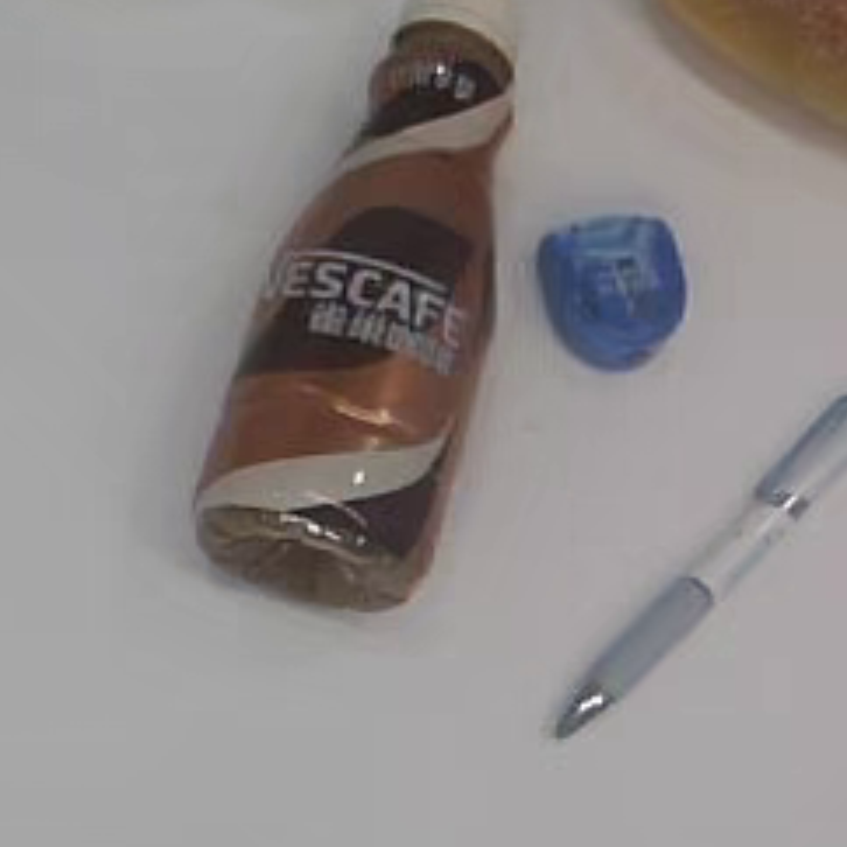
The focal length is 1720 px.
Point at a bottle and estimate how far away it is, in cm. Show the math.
Position in the image: (355, 348)
Endpoints: (270, 262), (490, 321)
Span in the image = √((490 − 270)² + (321 − 262)²) = 228 px
True span ≈ 5.4 cm
Distance from the camera = focal length × true span ÷ span in the image = 1720 × 5.4 ÷ 228 = 40.7 cm
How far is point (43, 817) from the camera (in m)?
0.407
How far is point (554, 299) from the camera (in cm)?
46.4
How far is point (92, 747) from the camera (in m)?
0.413
